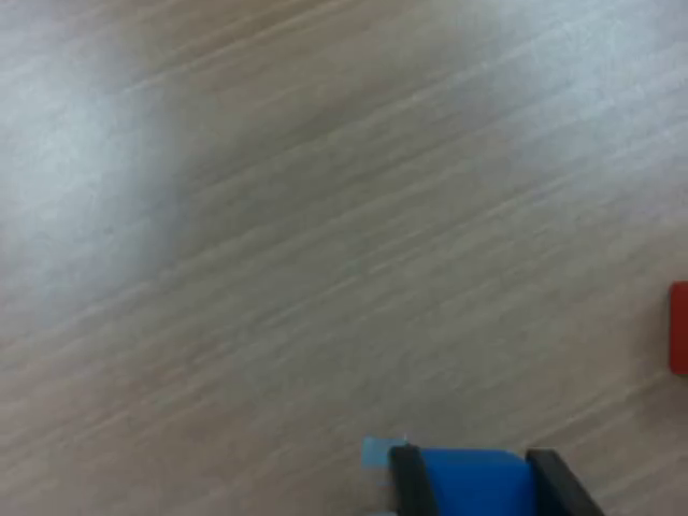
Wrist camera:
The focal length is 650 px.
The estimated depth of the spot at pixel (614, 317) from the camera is 19 centimeters.
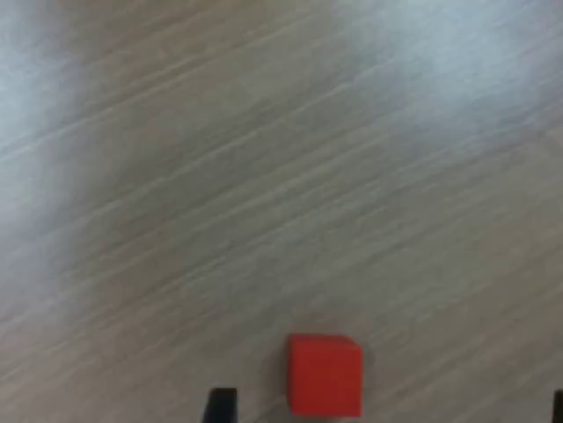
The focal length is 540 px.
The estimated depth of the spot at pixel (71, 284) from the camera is 22 centimeters.
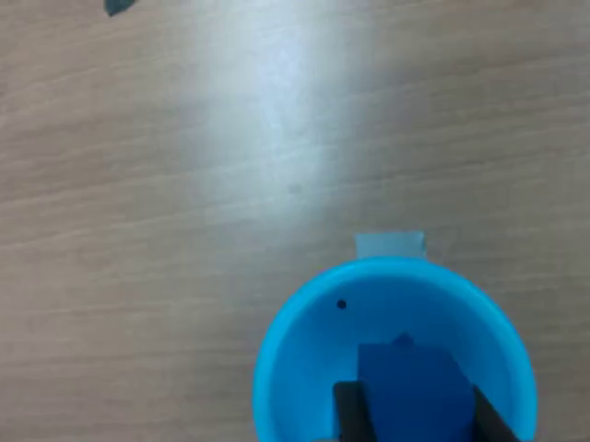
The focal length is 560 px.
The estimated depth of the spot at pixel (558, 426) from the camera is 26 centimeters.
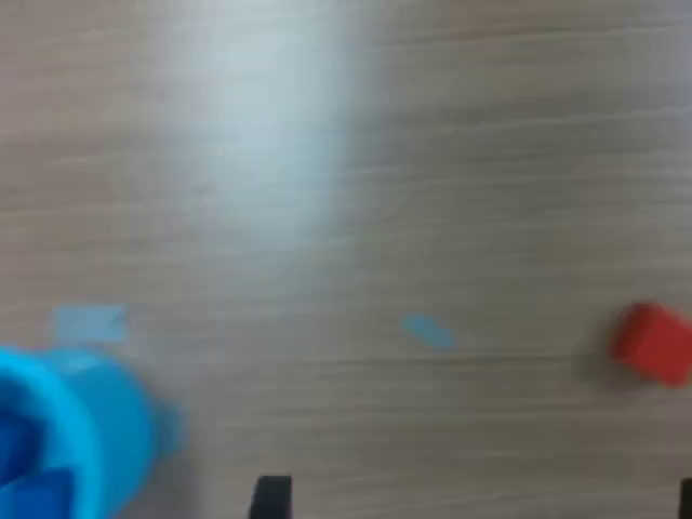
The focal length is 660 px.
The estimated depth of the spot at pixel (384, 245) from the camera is 30 centimeters.
